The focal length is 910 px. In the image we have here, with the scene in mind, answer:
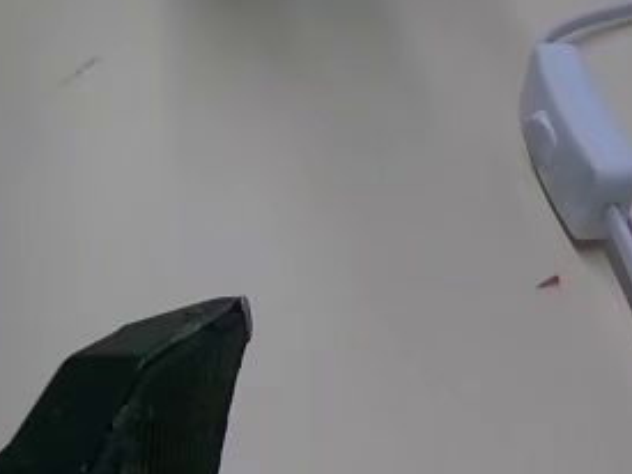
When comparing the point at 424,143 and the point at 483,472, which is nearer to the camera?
the point at 483,472

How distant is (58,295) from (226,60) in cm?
9.2

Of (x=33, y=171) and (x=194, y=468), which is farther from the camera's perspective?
(x=33, y=171)

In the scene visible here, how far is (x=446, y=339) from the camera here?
21.5cm

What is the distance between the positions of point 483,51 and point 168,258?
12.0cm

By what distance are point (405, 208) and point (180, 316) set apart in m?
0.151

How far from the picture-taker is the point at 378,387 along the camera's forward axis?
207 mm

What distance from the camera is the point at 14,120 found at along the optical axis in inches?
10.54

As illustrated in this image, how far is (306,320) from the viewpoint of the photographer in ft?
0.722

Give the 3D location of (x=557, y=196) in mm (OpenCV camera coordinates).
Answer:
(65, -11, 237)

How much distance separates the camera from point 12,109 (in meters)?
0.271

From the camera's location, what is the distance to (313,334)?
21.7 centimetres

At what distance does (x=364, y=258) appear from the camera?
23.1 centimetres

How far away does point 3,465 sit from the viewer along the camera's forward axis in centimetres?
7.0

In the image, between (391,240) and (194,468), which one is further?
(391,240)

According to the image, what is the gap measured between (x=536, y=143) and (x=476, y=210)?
0.026 metres

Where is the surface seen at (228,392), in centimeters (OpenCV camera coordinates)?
(-0.9, 1.7, 10.0)

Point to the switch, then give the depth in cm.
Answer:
(577, 132), 22.8 cm
